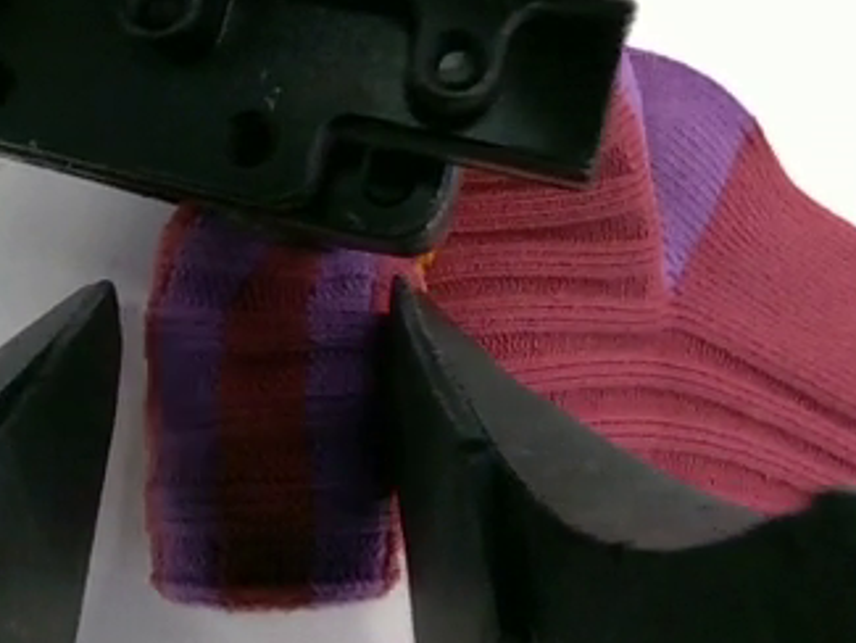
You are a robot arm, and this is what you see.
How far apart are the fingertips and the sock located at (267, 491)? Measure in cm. 2.5 centimeters
